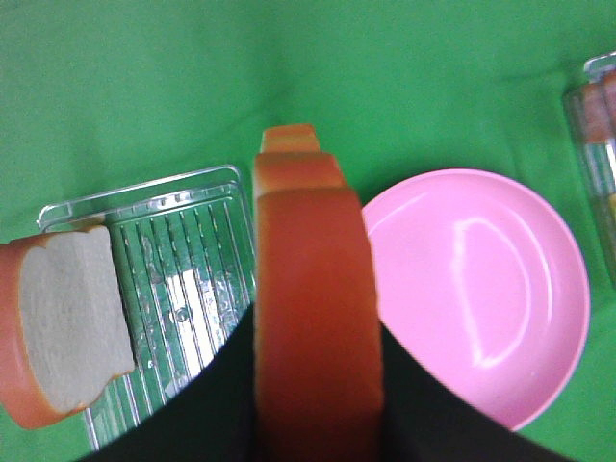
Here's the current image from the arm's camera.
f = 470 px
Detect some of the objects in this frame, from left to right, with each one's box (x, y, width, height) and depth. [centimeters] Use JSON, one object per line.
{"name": "bread slice", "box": [0, 226, 134, 202], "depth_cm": 26.1}
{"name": "clear plastic container", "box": [38, 166, 217, 283], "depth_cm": 36.8}
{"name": "bread slice", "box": [254, 125, 130, 336], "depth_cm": 6.9}
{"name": "pink plate", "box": [364, 169, 226, 261], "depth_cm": 39.0}
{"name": "clear plastic container", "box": [565, 51, 51, 234], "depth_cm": 39.0}

